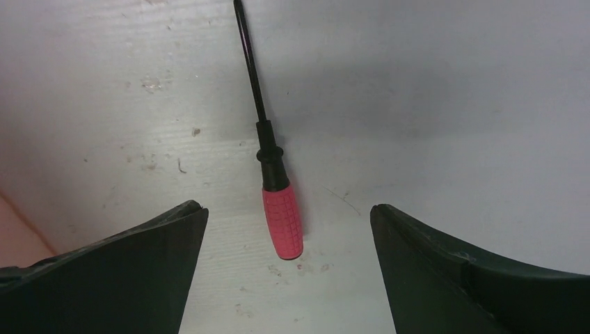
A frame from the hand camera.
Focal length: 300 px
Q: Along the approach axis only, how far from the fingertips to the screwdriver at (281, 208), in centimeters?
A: 1.8 centimeters
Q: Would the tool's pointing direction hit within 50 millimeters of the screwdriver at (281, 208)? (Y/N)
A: Y
